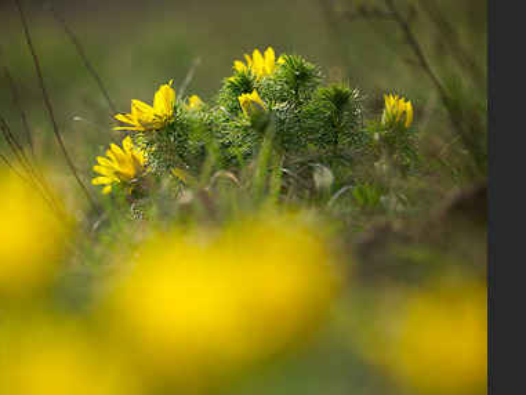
Based on the photo, the length of the clump of plants is estimated at 288 mm.
The actual length of the green foliage at x=286, y=118 is close to 201 mm.
